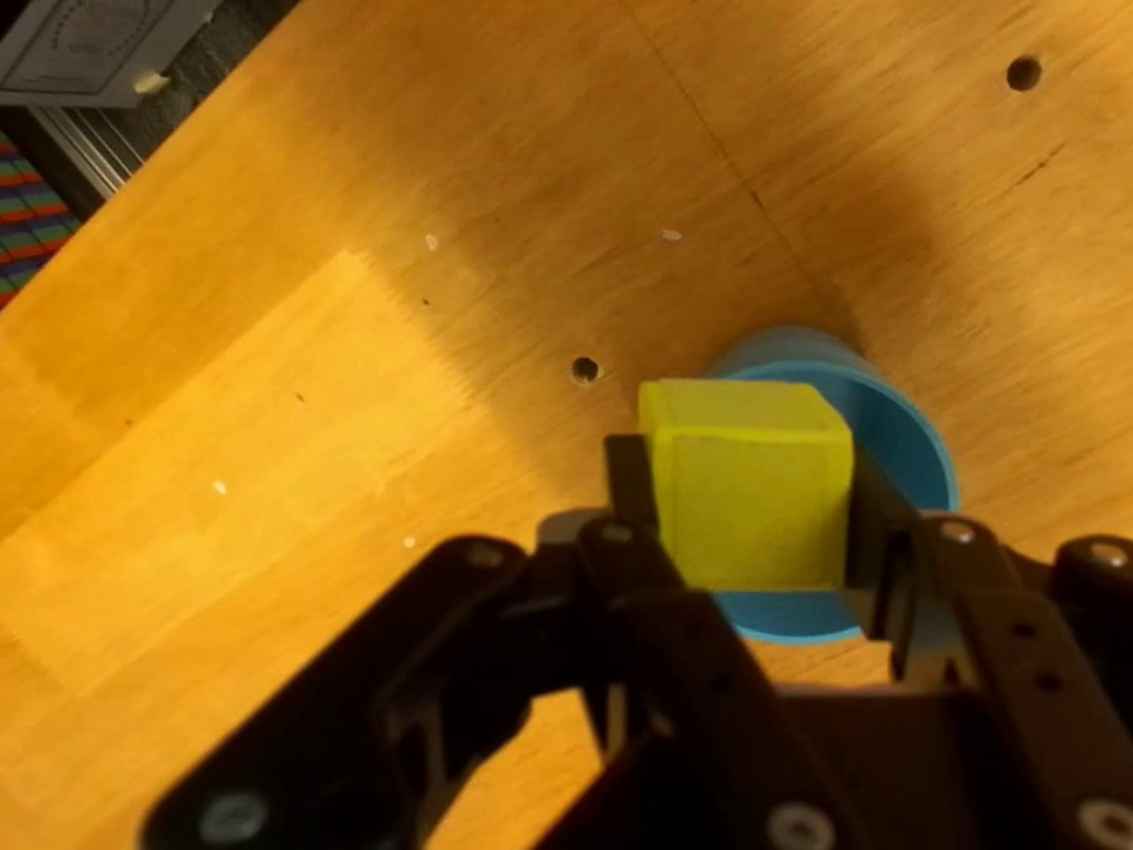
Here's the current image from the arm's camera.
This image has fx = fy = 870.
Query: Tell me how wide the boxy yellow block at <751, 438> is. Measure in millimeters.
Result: 34
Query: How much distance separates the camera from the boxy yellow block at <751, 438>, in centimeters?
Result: 14.9
